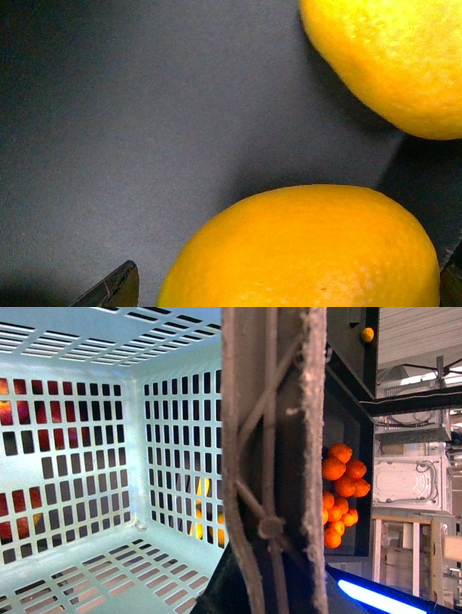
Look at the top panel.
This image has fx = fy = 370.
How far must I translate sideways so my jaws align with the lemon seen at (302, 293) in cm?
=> right 0.2cm
